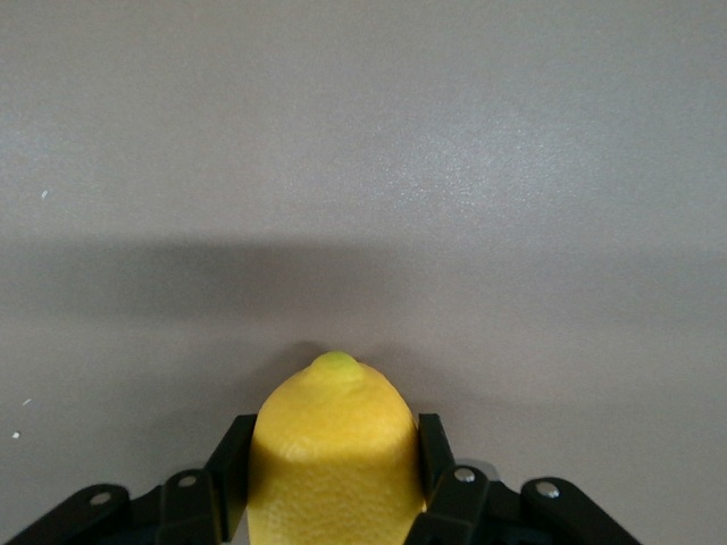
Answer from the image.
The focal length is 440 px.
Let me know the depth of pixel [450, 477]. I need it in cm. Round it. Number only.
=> 11
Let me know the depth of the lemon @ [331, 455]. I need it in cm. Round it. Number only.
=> 12
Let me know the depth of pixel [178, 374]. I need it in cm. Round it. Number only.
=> 17
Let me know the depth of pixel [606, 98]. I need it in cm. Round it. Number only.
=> 16
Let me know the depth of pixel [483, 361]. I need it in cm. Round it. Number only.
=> 17
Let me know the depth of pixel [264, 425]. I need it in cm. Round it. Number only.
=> 13
